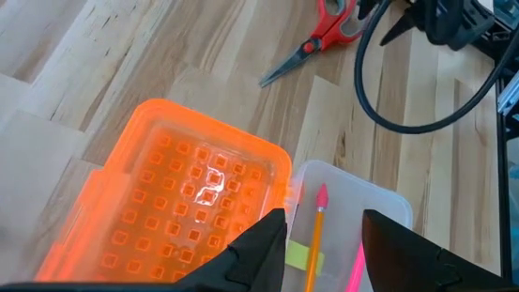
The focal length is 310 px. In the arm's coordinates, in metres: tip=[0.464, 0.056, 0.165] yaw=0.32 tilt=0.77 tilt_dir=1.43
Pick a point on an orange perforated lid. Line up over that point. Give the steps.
Orange perforated lid: pixel (191, 179)
Spot straight below the gripper: (232, 253)
Error right in the picture: about -0.040 m
Error up in the picture: about 0.061 m
Picture right, in the arm's axes = (cos(yaw), sin(yaw)) = (cos(0.32), sin(0.32)) = (0.949, 0.315)
Picture up, in the arm's axes = (-sin(yaw), cos(yaw)) = (-0.315, 0.949)
Move = error right * picture right + error up * picture up = -0.040 * (0.949, 0.315) + 0.061 * (-0.315, 0.949) = (-0.057, 0.045) m
Goal = tip + move = (0.464, 0.056) + (-0.057, 0.045) = (0.407, 0.101) m
Distance to move = sqrt((-0.057)^2 + 0.045^2) = 0.073 m
Already lined up (within 0.02 m)? 0.073 >= 0.02, so no
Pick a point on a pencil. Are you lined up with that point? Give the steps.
Pencil: pixel (323, 193)
Spot straight below the gripper: (232, 253)
Error right in the picture: about 0.083 m
Error up in the picture: about 0.059 m
Picture right, in the arm's axes = (cos(yaw), sin(yaw)) = (cos(0.32), sin(0.32)) = (0.949, 0.315)
Picture up, in the arm's axes = (-sin(yaw), cos(yaw)) = (-0.315, 0.949)
Move = error right * picture right + error up * picture up = 0.083 * (0.949, 0.315) + 0.059 * (-0.315, 0.949) = (0.060, 0.082) m
Goal = tip + move = (0.464, 0.056) + (0.060, 0.082) = (0.524, 0.138) m
Distance to move = sqrt(0.060^2 + 0.082^2) = 0.102 m
Lined up (within 0.02 m)? 0.102 >= 0.02, so no
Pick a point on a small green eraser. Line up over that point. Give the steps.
Small green eraser: pixel (297, 252)
Spot straight below the gripper: (232, 253)
Error right in the picture: about 0.057 m
Error up in the picture: about 0.002 m
Picture right, in the arm's axes = (cos(yaw), sin(yaw)) = (cos(0.32), sin(0.32)) = (0.949, 0.315)
Picture up, in the arm's axes = (-sin(yaw), cos(yaw)) = (-0.315, 0.949)
Move = error right * picture right + error up * picture up = 0.057 * (0.949, 0.315) + 0.002 * (-0.315, 0.949) = (0.053, 0.020) m
Goal = tip + move = (0.464, 0.056) + (0.053, 0.020) = (0.517, 0.076) m
Distance to move = sqrt(0.053^2 + 0.020^2) = 0.057 m
Already lined up (within 0.02 m)? 0.057 >= 0.02, so no
